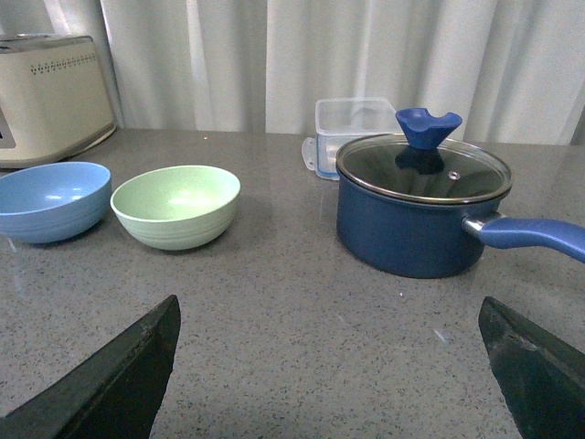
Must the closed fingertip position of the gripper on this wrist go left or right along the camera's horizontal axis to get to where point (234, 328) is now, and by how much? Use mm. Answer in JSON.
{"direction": "left", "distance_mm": 54}

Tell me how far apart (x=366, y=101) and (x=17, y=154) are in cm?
57.5

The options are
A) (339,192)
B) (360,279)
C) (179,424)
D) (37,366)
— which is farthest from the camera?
(339,192)

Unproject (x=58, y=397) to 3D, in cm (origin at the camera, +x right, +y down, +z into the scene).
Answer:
(-4.1, 3.0, 6.3)

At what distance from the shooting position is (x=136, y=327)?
0.084m

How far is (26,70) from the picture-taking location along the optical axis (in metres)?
0.499

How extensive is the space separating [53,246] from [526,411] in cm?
43.9

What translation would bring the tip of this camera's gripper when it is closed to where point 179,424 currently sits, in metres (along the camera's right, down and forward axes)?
(-0.078, 0.102, 0.123)

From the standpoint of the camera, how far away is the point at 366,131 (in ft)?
2.253

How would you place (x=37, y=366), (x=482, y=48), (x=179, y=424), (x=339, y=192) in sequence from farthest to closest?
1. (x=482, y=48)
2. (x=339, y=192)
3. (x=37, y=366)
4. (x=179, y=424)

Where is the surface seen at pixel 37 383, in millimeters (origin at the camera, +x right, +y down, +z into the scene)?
(-176, 110, 248)

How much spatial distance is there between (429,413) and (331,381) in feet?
0.210

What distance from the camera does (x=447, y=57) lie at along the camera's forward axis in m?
0.627

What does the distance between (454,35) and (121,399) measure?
71.1cm

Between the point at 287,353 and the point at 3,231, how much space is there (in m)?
0.305

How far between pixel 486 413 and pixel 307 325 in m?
0.134

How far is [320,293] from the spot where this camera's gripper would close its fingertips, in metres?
0.228

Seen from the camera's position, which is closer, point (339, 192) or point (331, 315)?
point (331, 315)

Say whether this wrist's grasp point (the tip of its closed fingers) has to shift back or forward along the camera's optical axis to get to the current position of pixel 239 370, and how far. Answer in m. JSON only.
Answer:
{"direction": "forward", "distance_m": 0.155}

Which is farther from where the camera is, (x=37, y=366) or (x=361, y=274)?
(x=361, y=274)

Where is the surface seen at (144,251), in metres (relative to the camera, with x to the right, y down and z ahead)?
(-0.156, 0.028, 0.382)

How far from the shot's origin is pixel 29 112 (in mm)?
519

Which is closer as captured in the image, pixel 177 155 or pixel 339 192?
pixel 339 192

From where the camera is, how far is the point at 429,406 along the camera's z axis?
0.231 meters

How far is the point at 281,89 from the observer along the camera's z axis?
689 millimetres

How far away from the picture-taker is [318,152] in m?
0.525

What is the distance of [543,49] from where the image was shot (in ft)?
1.981
